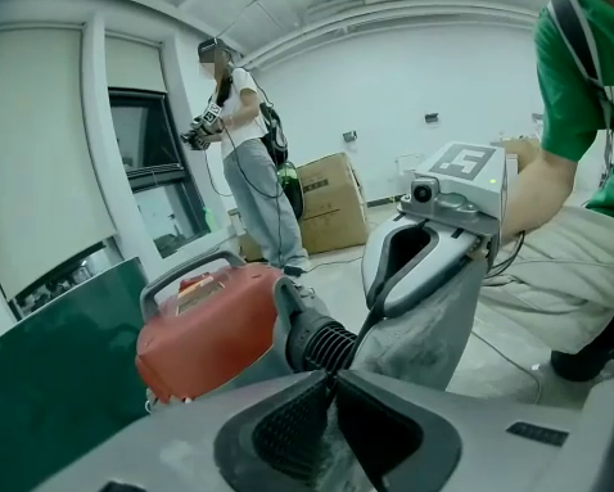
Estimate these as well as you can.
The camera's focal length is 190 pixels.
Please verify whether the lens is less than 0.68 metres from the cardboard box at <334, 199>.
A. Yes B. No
B
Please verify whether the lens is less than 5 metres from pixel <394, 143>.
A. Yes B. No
A
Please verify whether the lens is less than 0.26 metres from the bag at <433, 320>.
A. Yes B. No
A
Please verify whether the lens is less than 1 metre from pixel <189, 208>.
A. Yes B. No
B
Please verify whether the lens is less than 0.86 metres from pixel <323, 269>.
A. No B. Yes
A
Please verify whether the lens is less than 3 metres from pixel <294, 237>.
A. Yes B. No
A
